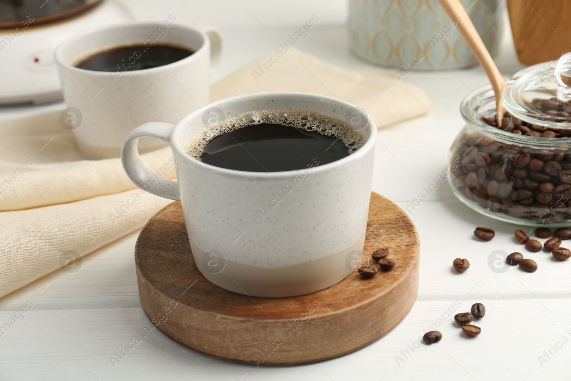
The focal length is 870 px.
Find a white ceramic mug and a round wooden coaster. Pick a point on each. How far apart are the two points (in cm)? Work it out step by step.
White ceramic mug: pixel (237, 200), depth: about 39.7 cm
Round wooden coaster: pixel (283, 316), depth: about 40.5 cm
Offset in the image plane: about 5.8 cm
Depth offset = 40.5 - 39.7 = 0.8 cm
Distance = sqrt(offset in the image plane^2 + depth offset^2) = sqrt(5.8^2 + 0.8^2) = 5.9 cm
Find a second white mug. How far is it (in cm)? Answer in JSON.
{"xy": [132, 88], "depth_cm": 55.2}
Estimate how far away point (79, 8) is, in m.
0.676
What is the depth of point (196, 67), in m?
0.575
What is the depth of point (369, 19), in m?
0.744
